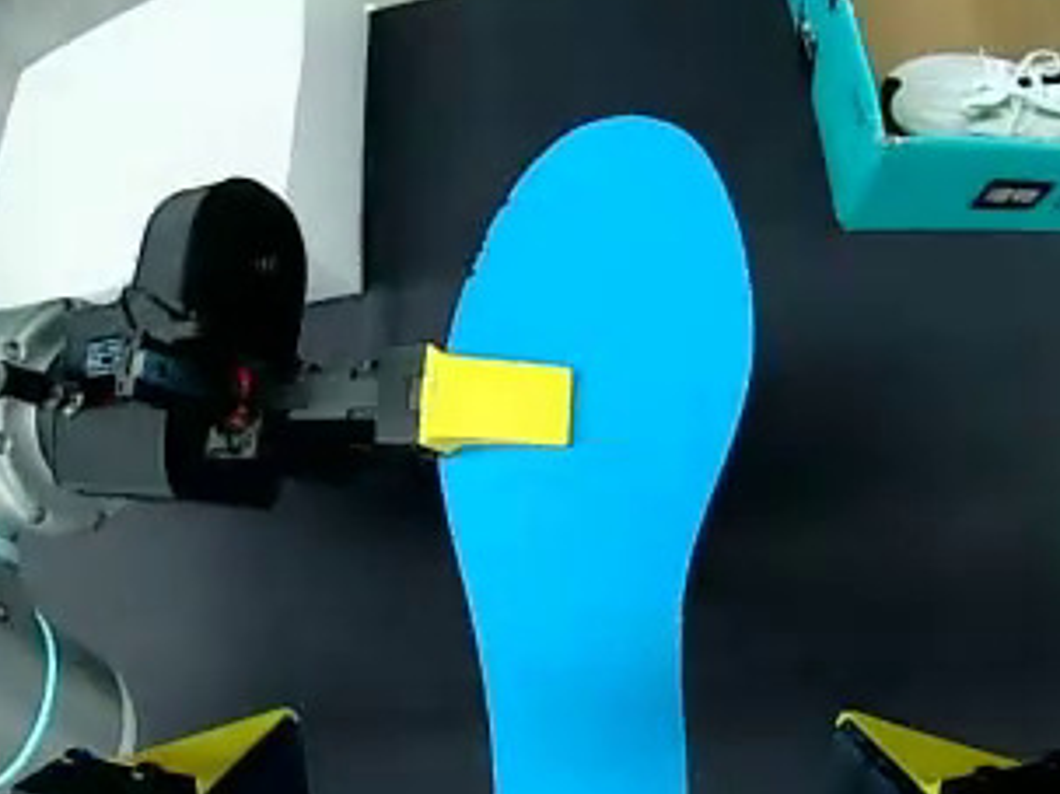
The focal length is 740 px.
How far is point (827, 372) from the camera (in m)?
0.531
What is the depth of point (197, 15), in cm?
49.4
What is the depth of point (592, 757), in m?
0.202
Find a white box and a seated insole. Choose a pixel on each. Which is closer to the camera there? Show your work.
White box: at (225, 78), depth ≈ 48.0 cm
Seated insole: at (613, 278), depth ≈ 20.6 cm
Compare the depths: 20.6 < 48.0
Answer: seated insole
